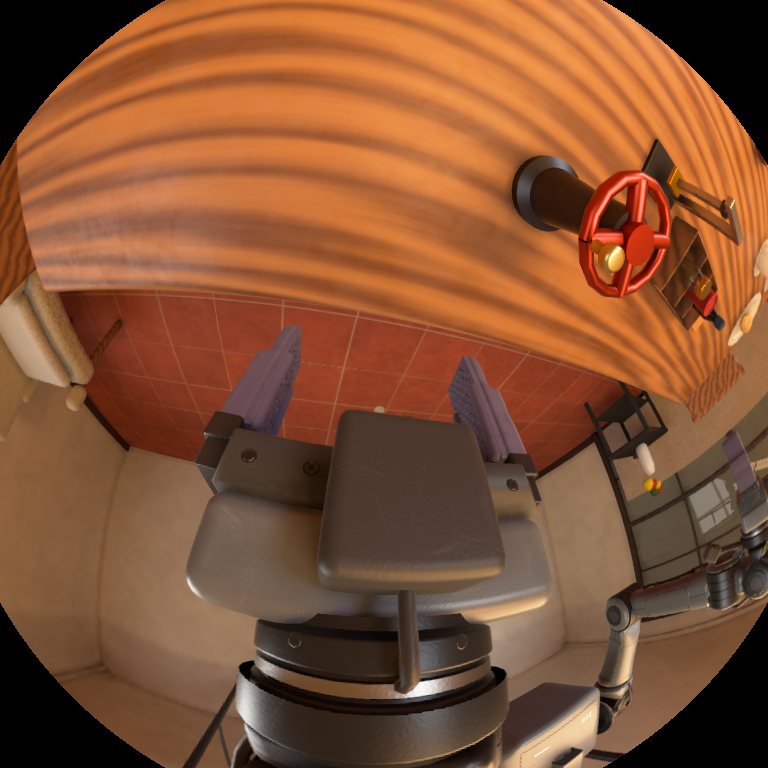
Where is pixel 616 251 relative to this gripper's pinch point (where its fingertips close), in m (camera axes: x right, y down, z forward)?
(0.138, -0.063, -0.058)

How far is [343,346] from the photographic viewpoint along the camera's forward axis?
1.379m

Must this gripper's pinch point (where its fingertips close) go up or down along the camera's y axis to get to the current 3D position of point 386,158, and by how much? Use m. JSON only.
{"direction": "up", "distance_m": 0.193}

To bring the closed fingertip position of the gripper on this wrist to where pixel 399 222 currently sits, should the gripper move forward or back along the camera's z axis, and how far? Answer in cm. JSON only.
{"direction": "forward", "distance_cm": 7.9}

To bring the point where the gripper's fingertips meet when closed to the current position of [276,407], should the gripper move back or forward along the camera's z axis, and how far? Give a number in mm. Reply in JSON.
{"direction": "back", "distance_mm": 41}

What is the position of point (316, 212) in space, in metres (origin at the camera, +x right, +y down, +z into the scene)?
(-0.067, -0.170, 0.221)

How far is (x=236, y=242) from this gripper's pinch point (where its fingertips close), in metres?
0.223

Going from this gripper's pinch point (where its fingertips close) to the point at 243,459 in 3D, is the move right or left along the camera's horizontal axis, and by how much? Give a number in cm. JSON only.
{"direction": "left", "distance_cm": 3.5}

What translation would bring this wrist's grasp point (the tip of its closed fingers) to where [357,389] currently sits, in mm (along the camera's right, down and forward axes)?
(-164, 49, 1505)

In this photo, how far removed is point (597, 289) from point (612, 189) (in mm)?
82

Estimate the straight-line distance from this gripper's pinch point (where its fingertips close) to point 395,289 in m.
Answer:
0.173

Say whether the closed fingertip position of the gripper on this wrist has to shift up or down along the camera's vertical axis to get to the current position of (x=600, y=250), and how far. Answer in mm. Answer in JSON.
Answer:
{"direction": "up", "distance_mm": 66}

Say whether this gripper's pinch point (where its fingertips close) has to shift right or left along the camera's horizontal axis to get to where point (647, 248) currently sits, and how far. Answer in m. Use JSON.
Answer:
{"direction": "right", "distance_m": 0.200}

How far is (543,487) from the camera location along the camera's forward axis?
11.404 ft

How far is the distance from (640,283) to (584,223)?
0.312 feet

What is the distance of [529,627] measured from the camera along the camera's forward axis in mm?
2085

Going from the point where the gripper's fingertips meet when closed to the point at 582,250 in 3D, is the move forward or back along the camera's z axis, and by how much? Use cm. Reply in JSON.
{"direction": "back", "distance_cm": 2.7}

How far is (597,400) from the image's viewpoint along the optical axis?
207.5cm

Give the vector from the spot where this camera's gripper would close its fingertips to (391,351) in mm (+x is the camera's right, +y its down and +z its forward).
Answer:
(43, -161, 1275)

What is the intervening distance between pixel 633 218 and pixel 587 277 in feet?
0.209
